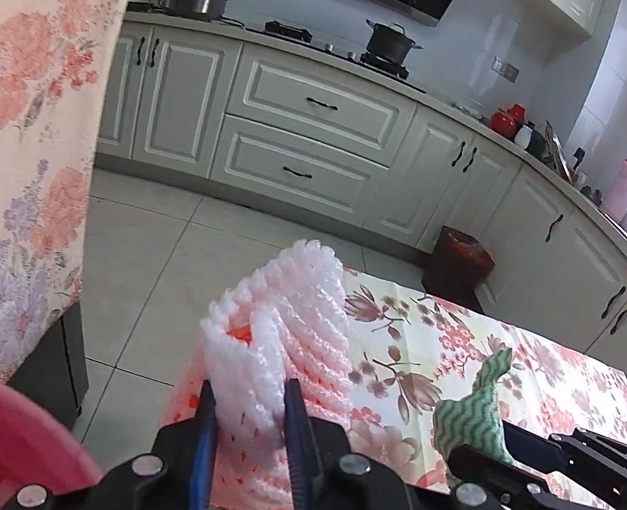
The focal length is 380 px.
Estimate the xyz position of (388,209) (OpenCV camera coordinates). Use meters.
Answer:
(0.347, -0.212, 1.736)

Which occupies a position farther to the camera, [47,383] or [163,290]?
[163,290]

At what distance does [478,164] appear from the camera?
160.7 centimetres

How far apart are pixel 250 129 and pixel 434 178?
82.6 centimetres

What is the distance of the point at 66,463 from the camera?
135 millimetres

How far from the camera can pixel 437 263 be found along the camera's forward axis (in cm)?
170.7

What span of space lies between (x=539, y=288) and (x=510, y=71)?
132.4cm

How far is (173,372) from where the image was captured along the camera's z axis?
94.3 cm

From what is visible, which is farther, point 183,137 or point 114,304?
point 183,137

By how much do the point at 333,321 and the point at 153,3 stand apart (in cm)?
195.6

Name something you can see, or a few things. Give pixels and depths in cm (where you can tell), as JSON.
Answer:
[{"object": "dark red bin", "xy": [457, 262], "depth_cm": 159.4}, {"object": "pink foam-mesh fruit sleeve", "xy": [285, 351]}]

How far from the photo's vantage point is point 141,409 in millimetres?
815

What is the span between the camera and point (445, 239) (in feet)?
5.513

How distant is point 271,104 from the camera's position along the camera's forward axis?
148.0cm

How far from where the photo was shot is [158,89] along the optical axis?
1.417m

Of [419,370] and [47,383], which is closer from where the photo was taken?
[419,370]

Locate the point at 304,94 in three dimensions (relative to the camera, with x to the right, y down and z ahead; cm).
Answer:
(-1.6, -65.1, 146.2)

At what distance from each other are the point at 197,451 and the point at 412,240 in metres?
1.821
